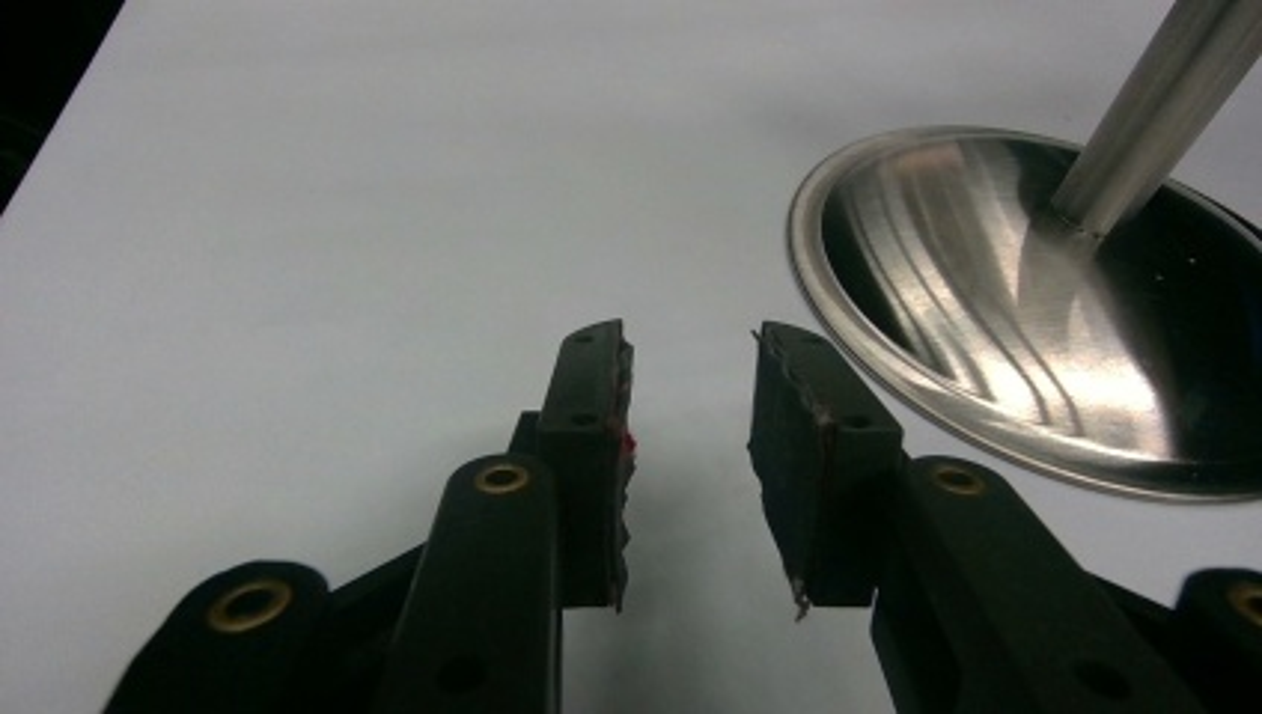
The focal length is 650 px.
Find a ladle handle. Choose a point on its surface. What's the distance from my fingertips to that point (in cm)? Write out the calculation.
Where the fingertips would meet: at (688, 369), depth ~ 11.2 cm
Ladle handle: at (1203, 52), depth ~ 13.2 cm
Ahead = object depth - fingertip depth = 13.2 - 11.2 = 2.0 cm
Right of the fingertips ~ 10.8 cm
Down from the fingertips ~ -6.5 cm
Straight-line distance = sqrt(ahead**2 + right**2 + down**2) = sqrt(2.0**2 + 10.8**2 + (-6.5)**2) = 12.8 cm
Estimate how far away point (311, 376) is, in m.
0.15
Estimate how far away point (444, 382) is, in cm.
15.0
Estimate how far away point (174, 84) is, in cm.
23.7
